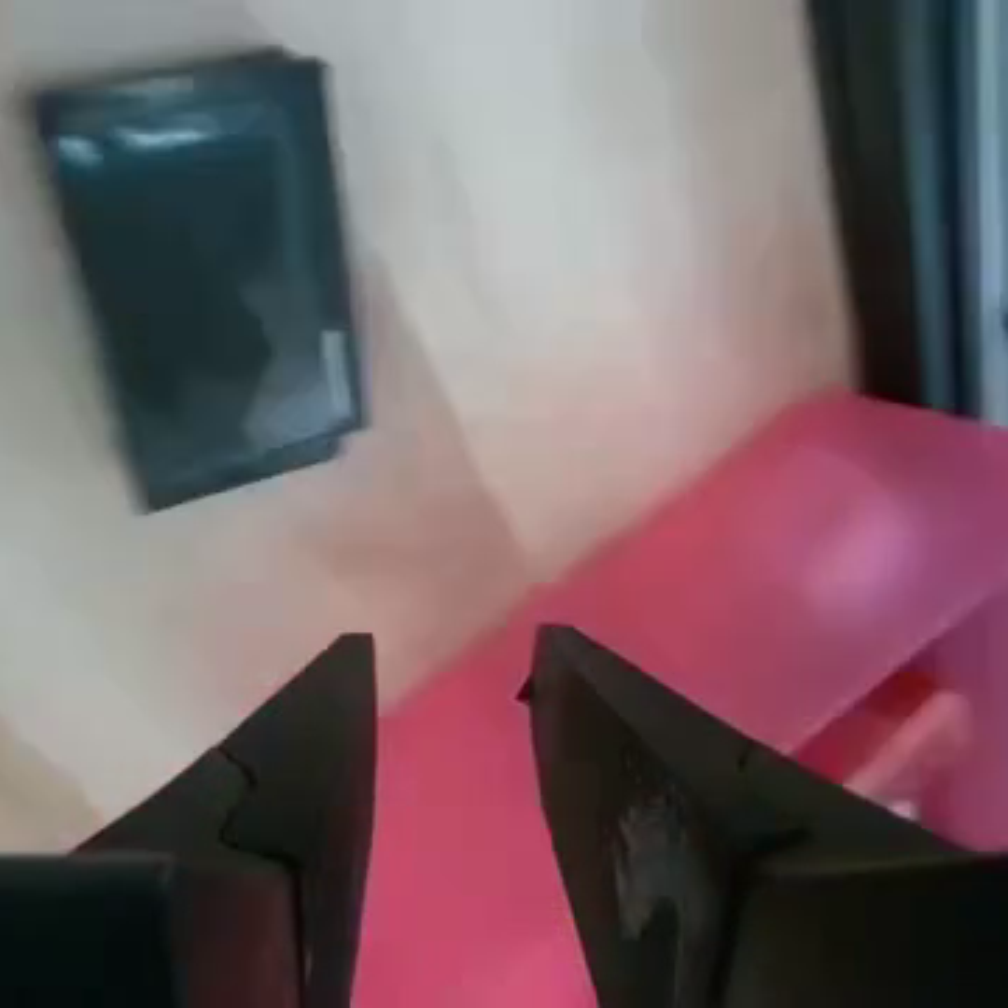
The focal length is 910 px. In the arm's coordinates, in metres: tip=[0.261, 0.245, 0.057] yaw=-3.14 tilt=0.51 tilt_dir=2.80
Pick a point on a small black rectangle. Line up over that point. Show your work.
Small black rectangle: pixel (189, 144)
Spot straight below the gripper: (285, 482)
Error right in the image ≈ -0.010 m
Error up in the image ≈ 0.054 m
Image right, in the arm's axes = (cos(yaw), sin(yaw)) = (cos(-3.14), sin(-3.14)) = (-1.000, -0.002)
Image up, in the arm's axes = (-sin(yaw), cos(yaw)) = (0.002, -1.000)
Move = error right × image right + error up × image up = -0.010 × (-1.000, -0.002) + 0.054 × (0.002, -1.000) = (0.010, -0.054) m
Goal = tip + move = (0.261, 0.245) + (0.010, -0.054) = (0.271, 0.191) m
Distance to move = √(0.010² + (-0.054)²) = 0.055 m
Lined up before moving (within 0.02 m)? 0.055 ≥ 0.02, so no
